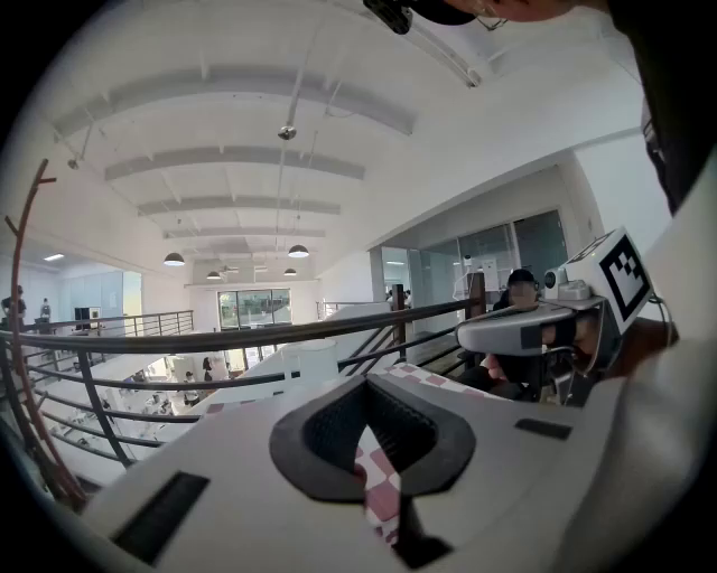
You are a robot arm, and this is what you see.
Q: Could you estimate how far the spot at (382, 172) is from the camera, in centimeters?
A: Depth: 261.7 centimeters.
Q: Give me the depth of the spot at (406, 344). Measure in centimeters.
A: About 105.6 centimeters.
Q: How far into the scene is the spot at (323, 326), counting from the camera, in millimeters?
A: Roughly 806 millimeters.
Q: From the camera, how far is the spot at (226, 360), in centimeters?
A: 552.5 centimeters, roughly.
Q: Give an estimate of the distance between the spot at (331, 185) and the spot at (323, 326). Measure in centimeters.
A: It's about 377.1 centimeters.
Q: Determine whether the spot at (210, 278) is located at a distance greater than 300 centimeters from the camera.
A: yes
